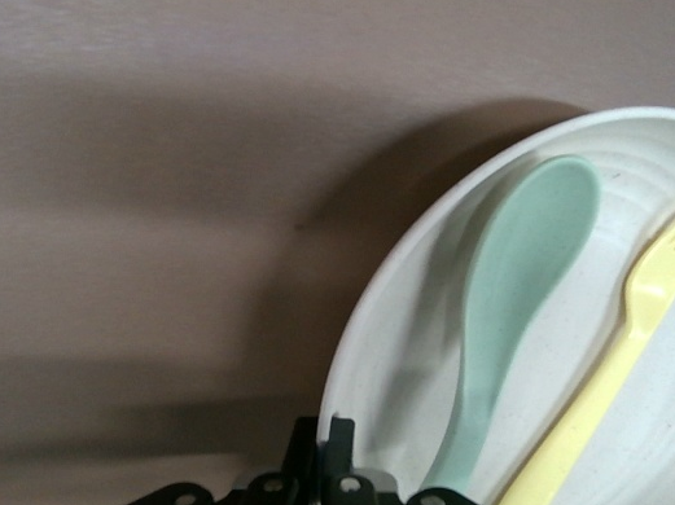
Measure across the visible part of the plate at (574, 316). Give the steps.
Actual span ~ 14.3 cm
Edge pixels: (511, 477), (657, 107)
Apparent span = sqrt((657 - 511)**2 + (477 - 107)**2) = 398 px
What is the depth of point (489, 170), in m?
0.136
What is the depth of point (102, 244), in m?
0.129
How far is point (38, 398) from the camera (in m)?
0.135
